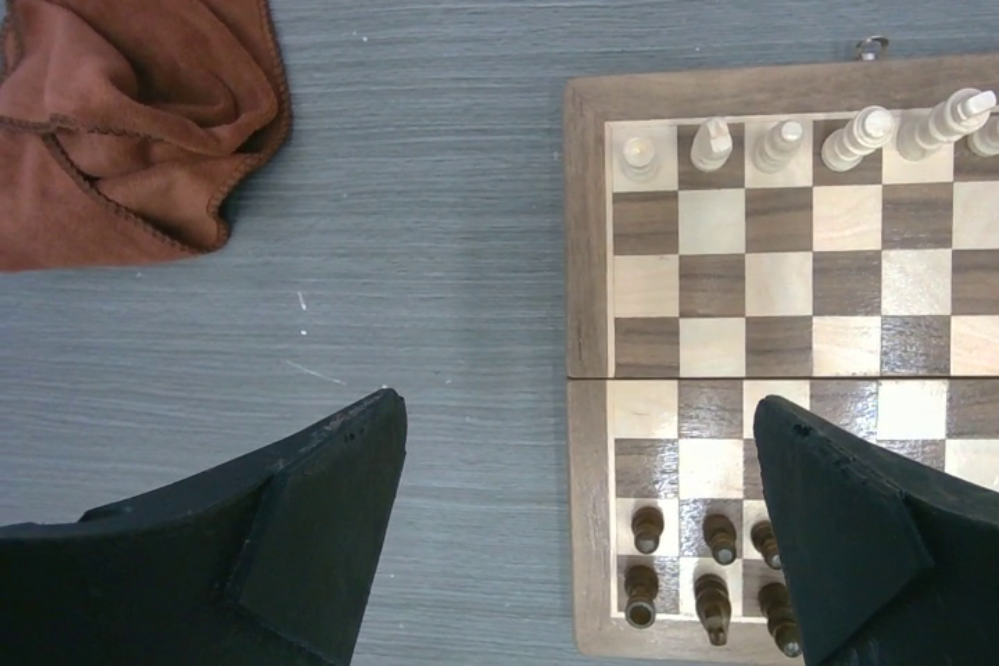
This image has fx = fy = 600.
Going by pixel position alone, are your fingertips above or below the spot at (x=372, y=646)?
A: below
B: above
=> B
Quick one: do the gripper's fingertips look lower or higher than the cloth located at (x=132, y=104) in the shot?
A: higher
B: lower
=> B
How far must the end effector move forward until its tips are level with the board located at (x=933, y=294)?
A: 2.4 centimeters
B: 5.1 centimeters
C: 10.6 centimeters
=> C
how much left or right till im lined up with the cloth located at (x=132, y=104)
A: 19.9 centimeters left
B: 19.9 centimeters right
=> A
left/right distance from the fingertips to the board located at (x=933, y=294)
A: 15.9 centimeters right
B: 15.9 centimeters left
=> A
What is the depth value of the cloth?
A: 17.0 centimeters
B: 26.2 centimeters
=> B
